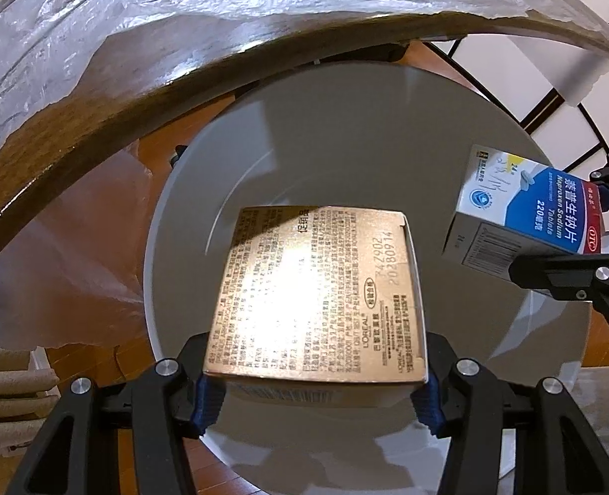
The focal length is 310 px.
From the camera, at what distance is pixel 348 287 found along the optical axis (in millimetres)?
89

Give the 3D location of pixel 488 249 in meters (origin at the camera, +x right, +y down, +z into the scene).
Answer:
(0.078, 0.002, 0.115)

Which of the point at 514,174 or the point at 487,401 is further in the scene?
the point at 514,174

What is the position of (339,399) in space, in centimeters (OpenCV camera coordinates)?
(1.0, 4.7, 8.7)

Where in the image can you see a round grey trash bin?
(443, 149)

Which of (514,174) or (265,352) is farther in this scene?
(514,174)

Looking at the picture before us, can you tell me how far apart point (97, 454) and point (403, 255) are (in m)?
0.106

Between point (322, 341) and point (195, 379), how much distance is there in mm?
38

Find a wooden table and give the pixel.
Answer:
(88, 77)

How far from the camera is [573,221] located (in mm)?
88

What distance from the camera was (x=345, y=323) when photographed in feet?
0.272

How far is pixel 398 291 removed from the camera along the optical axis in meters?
0.088

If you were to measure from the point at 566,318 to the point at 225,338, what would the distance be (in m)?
0.180

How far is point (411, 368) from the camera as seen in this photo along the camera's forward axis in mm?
75

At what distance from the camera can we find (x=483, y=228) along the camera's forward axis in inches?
4.22

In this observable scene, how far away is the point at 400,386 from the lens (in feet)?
0.241

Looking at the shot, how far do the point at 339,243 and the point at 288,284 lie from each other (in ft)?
0.072

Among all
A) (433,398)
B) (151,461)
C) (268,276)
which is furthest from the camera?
(268,276)

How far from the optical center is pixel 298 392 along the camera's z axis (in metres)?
0.082
